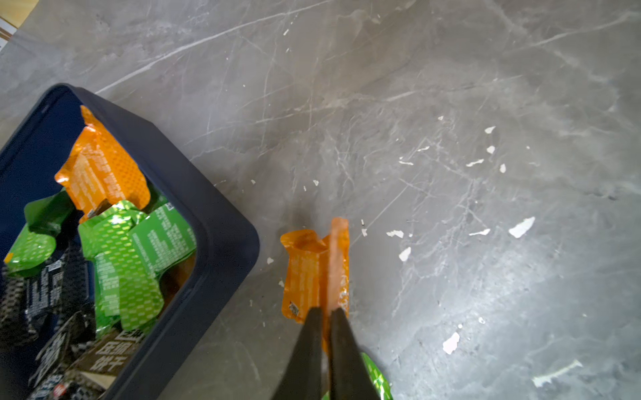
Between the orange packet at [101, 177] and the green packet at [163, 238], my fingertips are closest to the green packet.
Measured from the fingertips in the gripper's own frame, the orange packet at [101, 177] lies 0.152 m to the left, 0.028 m up and 0.080 m forward.
